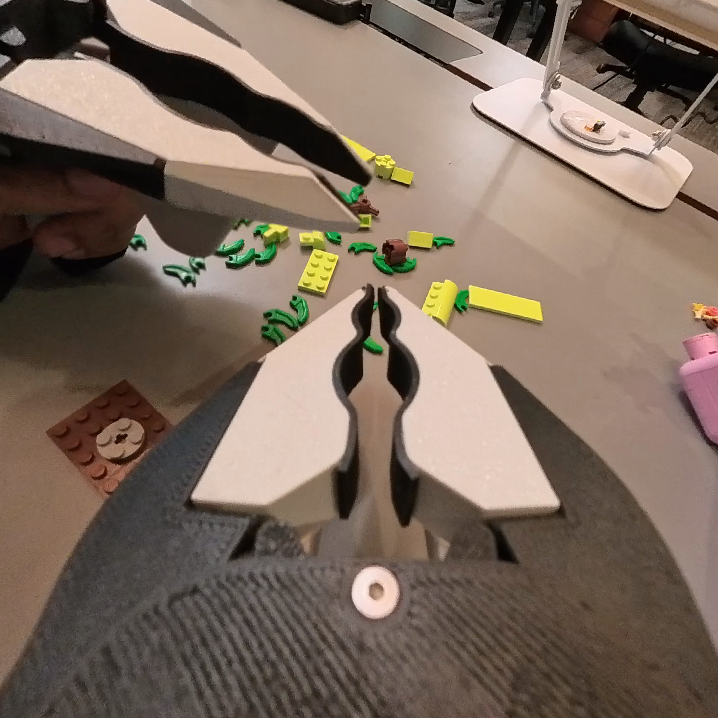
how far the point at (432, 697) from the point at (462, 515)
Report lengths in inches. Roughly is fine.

~1in

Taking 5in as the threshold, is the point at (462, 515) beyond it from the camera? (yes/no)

no

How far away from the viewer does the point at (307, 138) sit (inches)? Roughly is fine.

~5in

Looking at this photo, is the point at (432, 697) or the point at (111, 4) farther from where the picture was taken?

the point at (111, 4)

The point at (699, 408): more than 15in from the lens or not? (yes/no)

no

